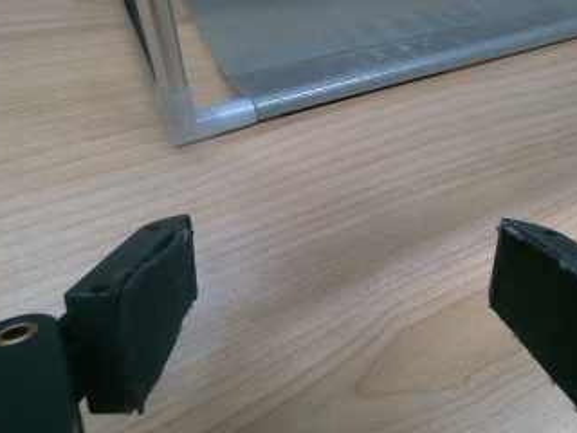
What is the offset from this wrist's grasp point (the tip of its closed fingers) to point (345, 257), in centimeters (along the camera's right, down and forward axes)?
(0.6, 0.7, 2.5)

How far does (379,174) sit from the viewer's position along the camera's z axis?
6.26 inches

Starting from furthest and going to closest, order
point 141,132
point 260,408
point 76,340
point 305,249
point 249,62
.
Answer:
point 249,62, point 141,132, point 305,249, point 260,408, point 76,340

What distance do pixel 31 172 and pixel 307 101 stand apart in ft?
0.361

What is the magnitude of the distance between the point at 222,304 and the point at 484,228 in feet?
0.337

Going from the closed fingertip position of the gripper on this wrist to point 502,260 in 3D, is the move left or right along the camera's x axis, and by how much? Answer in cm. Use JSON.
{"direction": "right", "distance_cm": 3.5}

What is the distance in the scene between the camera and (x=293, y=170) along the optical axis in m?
0.156

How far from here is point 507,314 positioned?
0.284 ft

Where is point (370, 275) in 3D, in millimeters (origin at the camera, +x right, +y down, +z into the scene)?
(29, 20, 135)

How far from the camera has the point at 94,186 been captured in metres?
0.145

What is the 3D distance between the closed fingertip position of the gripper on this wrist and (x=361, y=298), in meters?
0.029

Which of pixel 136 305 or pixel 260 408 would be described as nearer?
pixel 136 305

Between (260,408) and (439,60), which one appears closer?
(260,408)

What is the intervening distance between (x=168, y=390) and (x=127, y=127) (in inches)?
4.07

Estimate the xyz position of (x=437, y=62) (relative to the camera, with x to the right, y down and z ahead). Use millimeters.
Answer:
(74, -77, 191)

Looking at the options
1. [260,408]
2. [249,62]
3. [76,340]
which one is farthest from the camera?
[249,62]

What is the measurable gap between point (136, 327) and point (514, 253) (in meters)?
0.078

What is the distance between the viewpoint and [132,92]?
0.560 ft

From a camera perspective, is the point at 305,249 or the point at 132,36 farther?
the point at 132,36

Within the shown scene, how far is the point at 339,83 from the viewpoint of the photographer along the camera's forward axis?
0.572ft

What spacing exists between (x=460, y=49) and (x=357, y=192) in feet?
0.352

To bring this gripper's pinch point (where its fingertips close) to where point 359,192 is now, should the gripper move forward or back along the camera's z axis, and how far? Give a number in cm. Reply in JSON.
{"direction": "forward", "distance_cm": 4.1}

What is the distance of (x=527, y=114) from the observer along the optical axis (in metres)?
0.186

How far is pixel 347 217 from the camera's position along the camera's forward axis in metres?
0.147

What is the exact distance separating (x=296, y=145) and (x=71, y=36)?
12.0cm

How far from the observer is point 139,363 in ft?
0.233

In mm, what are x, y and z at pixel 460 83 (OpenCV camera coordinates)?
(87, -67, 193)
